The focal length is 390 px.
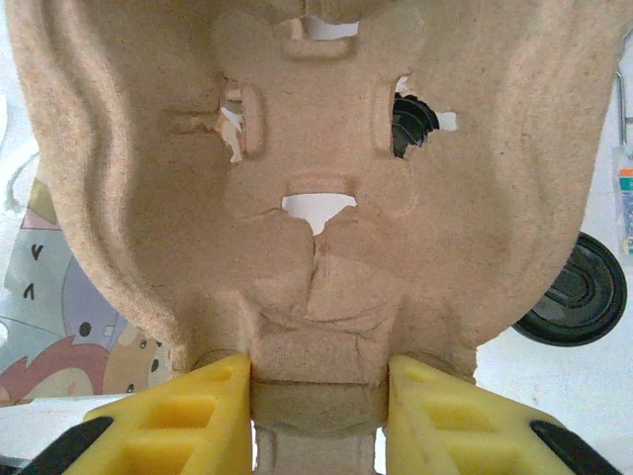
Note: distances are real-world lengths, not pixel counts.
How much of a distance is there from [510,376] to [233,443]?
386 millimetres

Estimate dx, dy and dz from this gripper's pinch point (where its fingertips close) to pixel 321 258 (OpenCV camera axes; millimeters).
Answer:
(0, -28, 1)

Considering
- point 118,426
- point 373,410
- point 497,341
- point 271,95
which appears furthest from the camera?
point 497,341

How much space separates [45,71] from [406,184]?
0.276ft

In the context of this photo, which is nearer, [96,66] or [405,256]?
[96,66]

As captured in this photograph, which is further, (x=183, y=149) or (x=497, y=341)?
(x=497, y=341)

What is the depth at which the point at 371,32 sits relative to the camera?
0.105 metres

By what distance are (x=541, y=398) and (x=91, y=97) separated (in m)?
0.431

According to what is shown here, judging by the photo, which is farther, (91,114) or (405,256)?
(405,256)

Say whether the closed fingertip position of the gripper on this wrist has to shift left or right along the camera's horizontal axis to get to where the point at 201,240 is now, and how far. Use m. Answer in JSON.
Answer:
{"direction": "left", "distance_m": 0.030}

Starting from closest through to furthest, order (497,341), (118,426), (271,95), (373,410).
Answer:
(118,426) < (373,410) < (271,95) < (497,341)

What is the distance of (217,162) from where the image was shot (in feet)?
0.347

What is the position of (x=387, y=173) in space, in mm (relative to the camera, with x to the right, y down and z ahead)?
(21, -18, 112)

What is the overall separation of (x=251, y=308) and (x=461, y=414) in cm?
4.9

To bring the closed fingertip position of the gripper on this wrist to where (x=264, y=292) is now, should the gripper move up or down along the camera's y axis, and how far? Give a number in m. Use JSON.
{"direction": "up", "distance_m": 0.021}

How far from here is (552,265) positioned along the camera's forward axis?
3.07 inches

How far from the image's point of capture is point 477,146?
81 mm

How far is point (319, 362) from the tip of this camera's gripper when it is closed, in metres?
0.009

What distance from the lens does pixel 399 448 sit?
0.227 feet

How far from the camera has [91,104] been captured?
72 mm

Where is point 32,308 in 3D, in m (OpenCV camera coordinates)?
(-0.346, 0.087, 0.471)

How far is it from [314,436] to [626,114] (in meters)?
0.483

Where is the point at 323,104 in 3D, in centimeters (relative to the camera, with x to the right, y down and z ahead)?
(0.3, -3.9, 11.4)

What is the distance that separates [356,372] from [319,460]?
0.027m

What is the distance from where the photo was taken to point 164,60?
0.085m

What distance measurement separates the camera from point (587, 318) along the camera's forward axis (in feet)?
0.897

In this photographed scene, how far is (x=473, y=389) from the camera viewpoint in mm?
74
